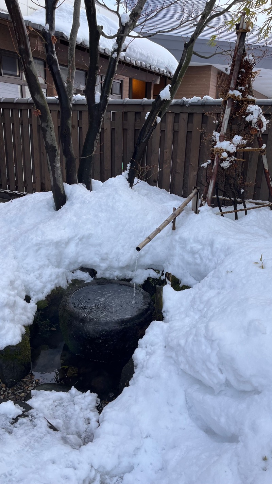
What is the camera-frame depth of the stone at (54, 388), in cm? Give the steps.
Opposite edges: (36, 386), (71, 388)
Physical size parallel to the image plane ≈ 37.0 cm
Size in pixels = √((71 − 36)² + (388 − 386)²) = 35 px
Focal length ≈ 320 px
Depth = focal length × physical size ÷ size in pixels = 320 × 37.0 ÷ 35 = 338.3 cm
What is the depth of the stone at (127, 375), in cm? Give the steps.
Opposite edges: (130, 358), (121, 392)
Physical size parallel to the image plane ≈ 34.6 cm
Size in pixels = √((130 − 121)² + (392 − 358)²) = 35 px
Depth = focal length × physical size ÷ size in pixels = 320 × 34.6 ÷ 35 = 316.3 cm
